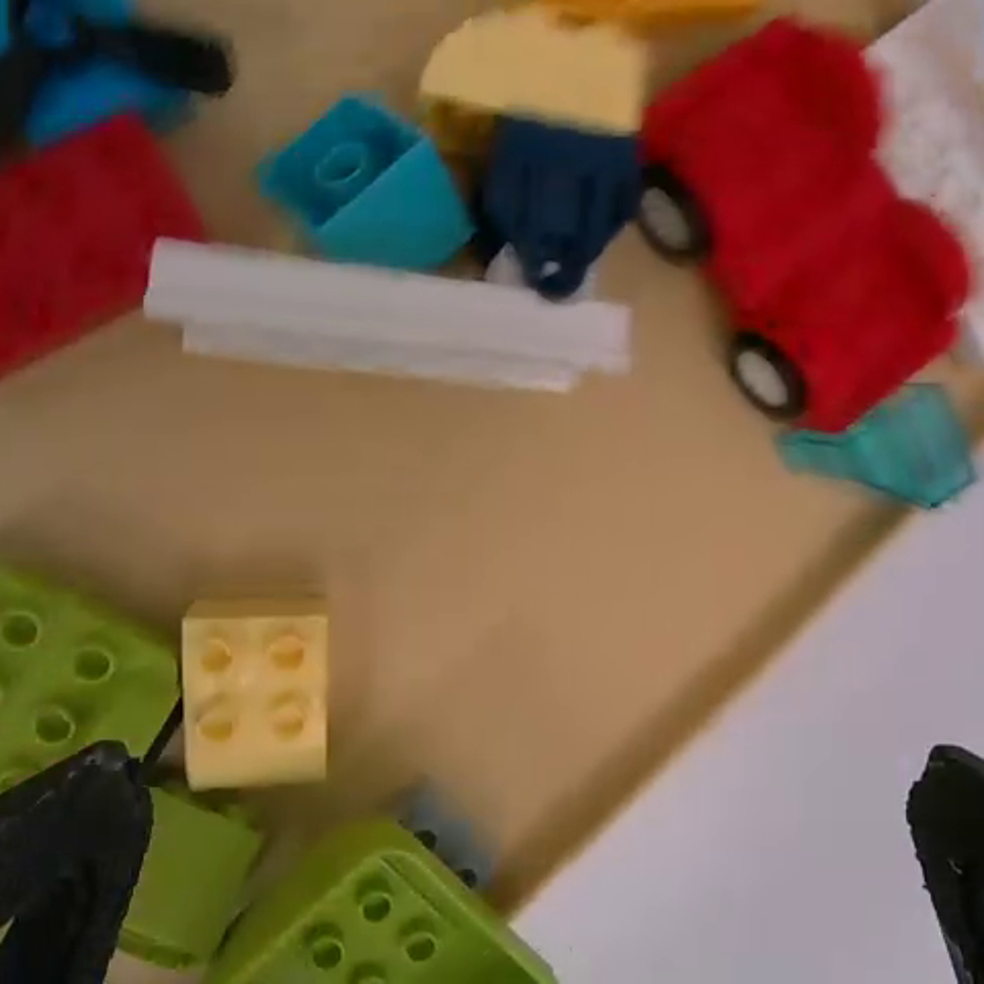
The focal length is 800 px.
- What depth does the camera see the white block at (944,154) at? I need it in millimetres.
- The white block at (944,154) is at a depth of 216mm.
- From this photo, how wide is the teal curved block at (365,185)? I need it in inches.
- The teal curved block at (365,185) measures 1.6in across.
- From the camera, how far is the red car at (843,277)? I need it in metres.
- The distance between the lens and the red car at (843,277) is 0.202m.
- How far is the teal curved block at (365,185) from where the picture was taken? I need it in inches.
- The teal curved block at (365,185) is at a depth of 6.9in.
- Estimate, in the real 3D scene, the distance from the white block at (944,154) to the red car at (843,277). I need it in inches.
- The 3D distance between the white block at (944,154) and the red car at (843,277) comes to 2.0in.
